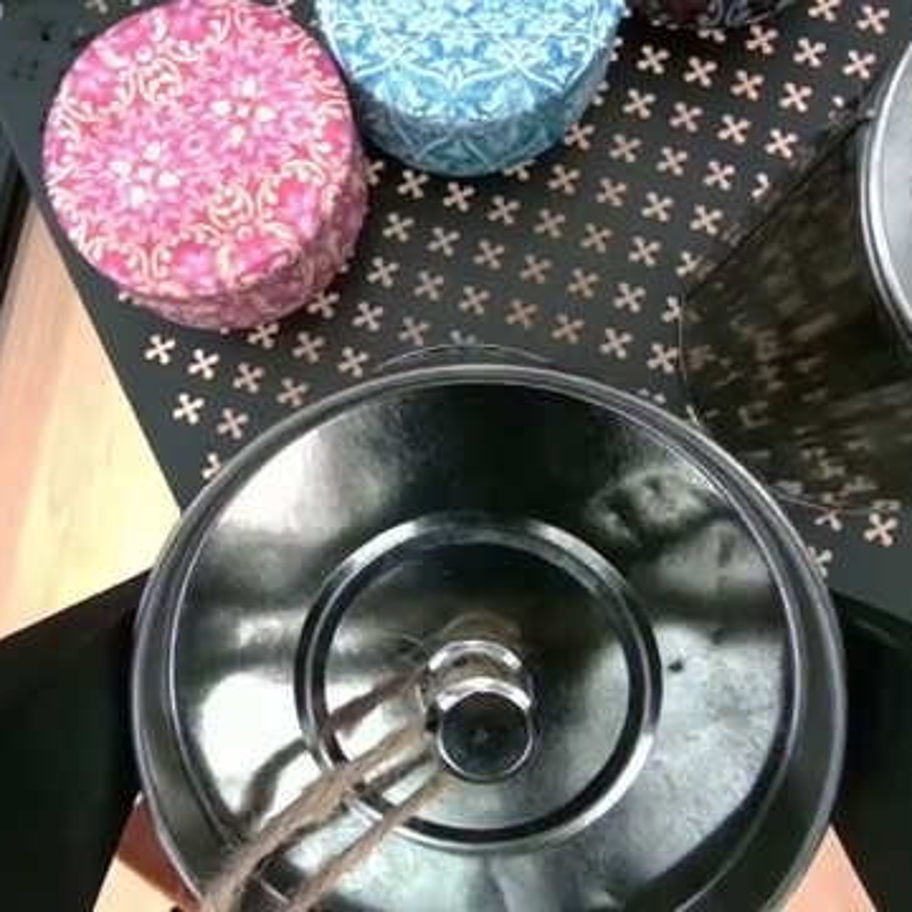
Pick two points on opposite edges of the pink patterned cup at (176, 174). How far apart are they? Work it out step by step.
Real size ≈ 6.0 cm
Edges: (54, 211), (353, 121)
Size in pixels = sqrt((353 - 54)^2 + (211 - 121)^2) = 312 px
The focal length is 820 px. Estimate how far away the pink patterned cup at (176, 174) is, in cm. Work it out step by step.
Depth = focal length * real size / size in pixels = 820 * 6.0 / 312 = 15.8 cm
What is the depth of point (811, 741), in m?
0.082
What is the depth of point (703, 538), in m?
0.084
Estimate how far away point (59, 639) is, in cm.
8.1
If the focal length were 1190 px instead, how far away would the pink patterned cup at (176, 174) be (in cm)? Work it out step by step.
Depth = focal length * real size / size in pixels = 1190 * 6.0 / 312 = 22.9 cm
